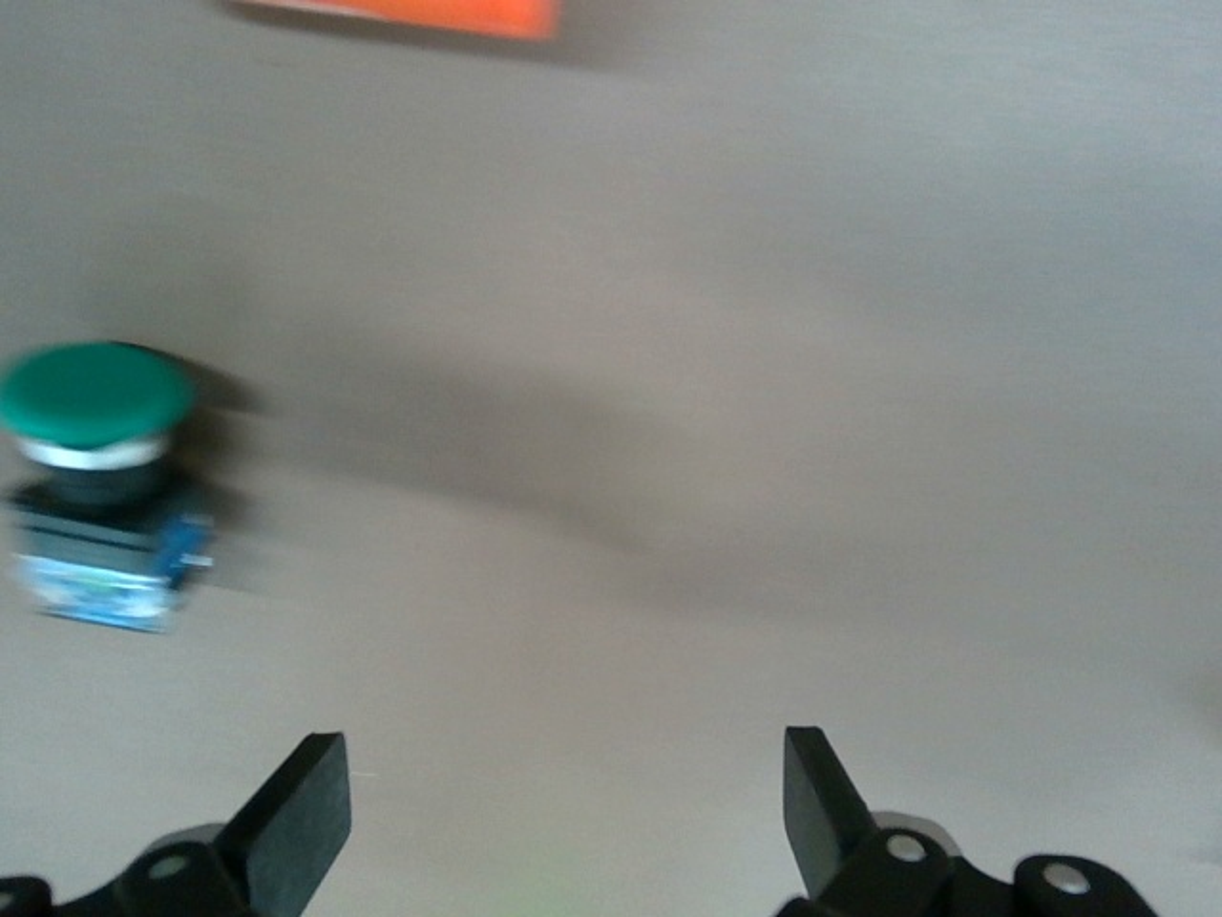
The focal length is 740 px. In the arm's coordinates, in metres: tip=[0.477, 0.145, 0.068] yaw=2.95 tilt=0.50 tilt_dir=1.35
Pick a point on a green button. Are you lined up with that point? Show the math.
Green button: at (79, 396)
Going straight down, the gripper lands at: (586, 530)
Gap right in the picture ≈ -0.122 m
Gap up in the picture ≈ 0.060 m
Picture right, in the arm's axes = (cos(yaw), sin(yaw)) = (cos(2.95), sin(2.95)) = (-0.982, 0.190)
Picture up, in the arm's axes = (-sin(yaw), cos(yaw)) = (-0.190, -0.982)
Move = gap right × picture right + gap up × picture up = -0.122 × (-0.982, 0.190) + 0.060 × (-0.190, -0.982) = (0.108, -0.082) m
New position = tip + move = (0.477, 0.145) + (0.108, -0.082) = (0.585, 0.063) m
Length of the move = √(0.108² + (-0.082)²) = 0.136 m
Lined up (within 0.02 m)? 0.136 ≥ 0.02, so no
